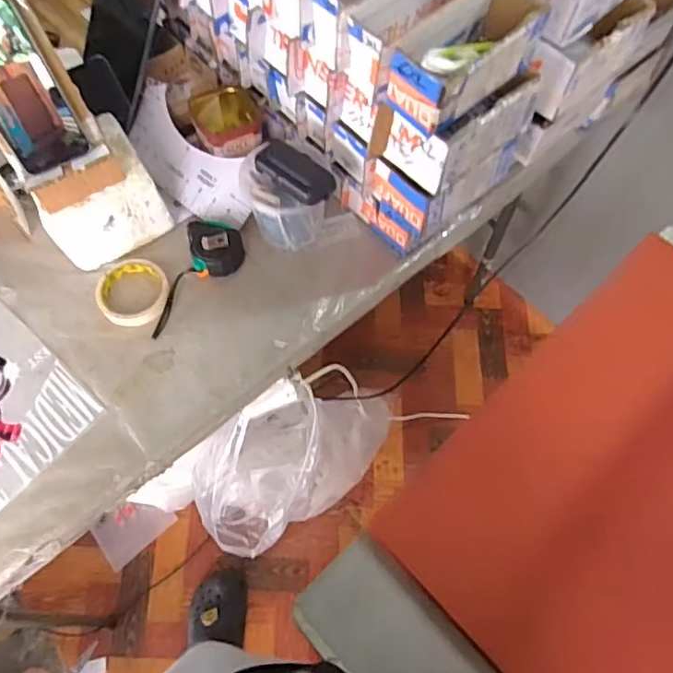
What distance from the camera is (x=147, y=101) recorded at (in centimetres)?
84.5

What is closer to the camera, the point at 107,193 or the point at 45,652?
the point at 107,193

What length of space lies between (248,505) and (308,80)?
29.88 inches

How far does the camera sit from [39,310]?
75.8 cm

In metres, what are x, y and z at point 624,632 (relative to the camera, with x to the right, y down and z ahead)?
(0.258, 0.265, 0.518)

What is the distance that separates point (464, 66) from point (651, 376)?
1.173 ft

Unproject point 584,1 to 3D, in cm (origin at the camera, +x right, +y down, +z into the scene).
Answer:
(25.7, -34.7, 58.1)

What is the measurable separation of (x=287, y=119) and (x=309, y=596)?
0.615 meters

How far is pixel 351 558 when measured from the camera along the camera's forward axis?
0.504 meters

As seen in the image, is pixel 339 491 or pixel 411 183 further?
pixel 339 491

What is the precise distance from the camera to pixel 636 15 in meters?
0.657

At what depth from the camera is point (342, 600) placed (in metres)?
0.492

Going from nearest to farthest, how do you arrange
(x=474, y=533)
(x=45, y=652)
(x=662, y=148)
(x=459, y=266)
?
(x=474, y=533), (x=662, y=148), (x=45, y=652), (x=459, y=266)

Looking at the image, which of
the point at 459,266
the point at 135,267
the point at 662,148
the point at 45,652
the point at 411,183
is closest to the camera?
the point at 411,183

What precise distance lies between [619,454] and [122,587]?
1211 mm

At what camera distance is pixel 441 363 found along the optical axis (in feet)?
5.177

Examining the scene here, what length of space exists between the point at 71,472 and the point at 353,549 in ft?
1.161

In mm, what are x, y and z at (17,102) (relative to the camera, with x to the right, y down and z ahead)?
(-338, -247, 589)

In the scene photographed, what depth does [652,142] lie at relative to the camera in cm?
99.3

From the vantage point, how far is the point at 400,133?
1.998ft

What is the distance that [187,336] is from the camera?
73.3 centimetres

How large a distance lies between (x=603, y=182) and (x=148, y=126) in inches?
32.53

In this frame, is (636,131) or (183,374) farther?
(636,131)
